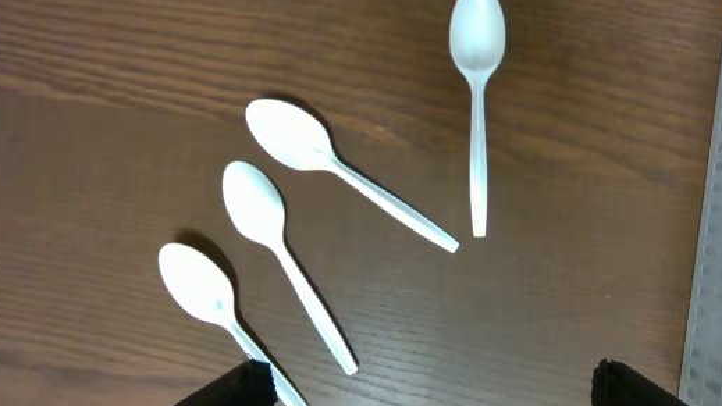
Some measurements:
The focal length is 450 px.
Q: Is the gap between the fingertips and the white spoon at pixel x=477, y=18 smaller than 8 inches?
A: No.
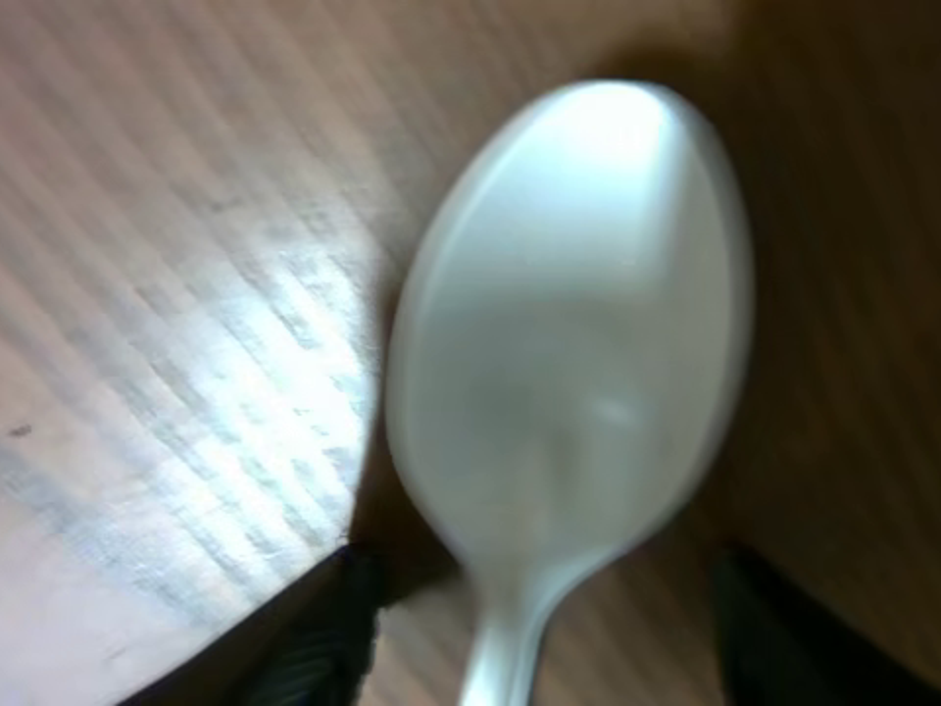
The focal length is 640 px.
Q: Is the gap between the fingertips and the white spoon smaller than 1 inch?
A: No.
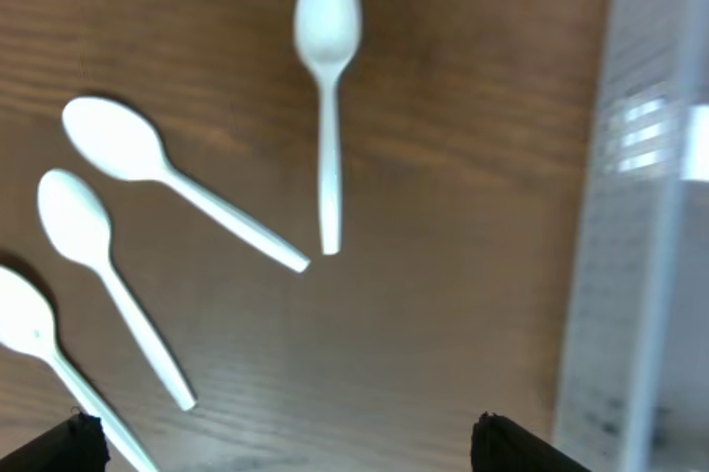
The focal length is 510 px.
Q: Is the gap between the fingertips and the white spoon at pixel x=71, y=210 smaller than 4.3 inches?
A: No.
